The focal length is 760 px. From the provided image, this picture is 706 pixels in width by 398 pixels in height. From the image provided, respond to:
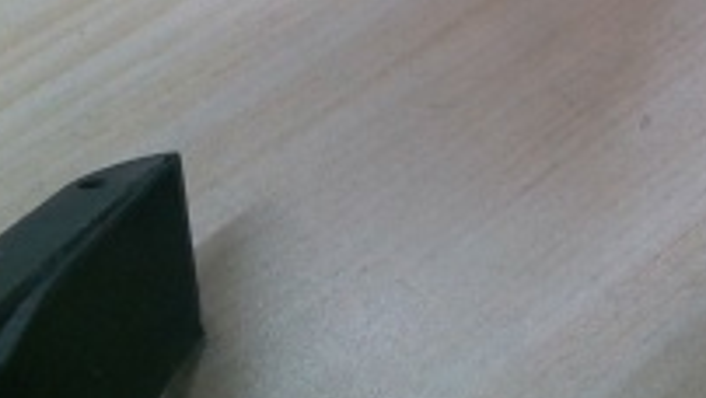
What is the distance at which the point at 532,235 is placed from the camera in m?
0.103

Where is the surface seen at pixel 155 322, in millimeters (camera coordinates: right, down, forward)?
(-20, 12, 83)

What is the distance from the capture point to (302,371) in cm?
10.0

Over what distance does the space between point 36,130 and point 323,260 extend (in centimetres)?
4.8

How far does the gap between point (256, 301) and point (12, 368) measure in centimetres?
4.5

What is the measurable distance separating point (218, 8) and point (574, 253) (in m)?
0.068

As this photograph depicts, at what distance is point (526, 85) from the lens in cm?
11.2

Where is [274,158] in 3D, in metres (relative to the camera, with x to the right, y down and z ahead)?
(-0.011, -0.006, 0.112)

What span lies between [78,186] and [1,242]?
0.011 metres

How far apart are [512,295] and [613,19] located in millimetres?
48

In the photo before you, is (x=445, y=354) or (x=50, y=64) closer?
(x=445, y=354)

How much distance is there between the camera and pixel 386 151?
0.363ft

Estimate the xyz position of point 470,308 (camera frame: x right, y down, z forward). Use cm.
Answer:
(1.6, 1.4, 10.0)

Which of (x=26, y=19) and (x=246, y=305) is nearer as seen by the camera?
(x=246, y=305)

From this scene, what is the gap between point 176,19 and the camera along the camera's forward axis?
124 mm

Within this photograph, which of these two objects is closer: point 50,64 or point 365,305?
point 365,305

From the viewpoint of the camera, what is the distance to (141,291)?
7.9 cm

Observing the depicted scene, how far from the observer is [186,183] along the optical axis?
0.112m

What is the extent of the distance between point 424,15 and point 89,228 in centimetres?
6.6

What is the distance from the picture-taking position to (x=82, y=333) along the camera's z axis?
0.231 ft

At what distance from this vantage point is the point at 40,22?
0.127 m
